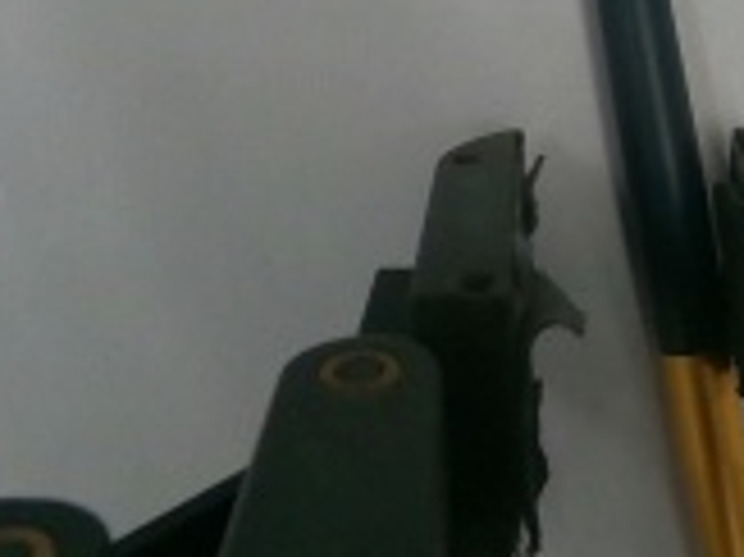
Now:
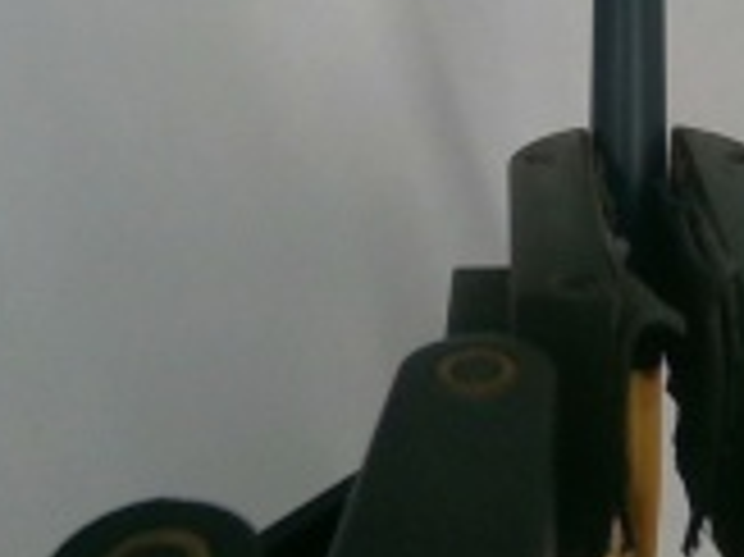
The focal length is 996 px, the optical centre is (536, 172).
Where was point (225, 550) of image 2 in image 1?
on the gripper
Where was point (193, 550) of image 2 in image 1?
on the gripper
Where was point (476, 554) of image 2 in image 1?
on the gripper
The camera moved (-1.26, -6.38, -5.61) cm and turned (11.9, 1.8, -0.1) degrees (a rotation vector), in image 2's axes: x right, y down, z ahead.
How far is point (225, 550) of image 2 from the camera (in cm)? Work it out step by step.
Same point in image 1: it moves with the camera, so can't triangulate
Depth ≈ 5.8 cm
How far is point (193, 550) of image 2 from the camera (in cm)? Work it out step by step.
Same point in image 1: it moves with the camera, so can't triangulate
Depth ≈ 5.8 cm
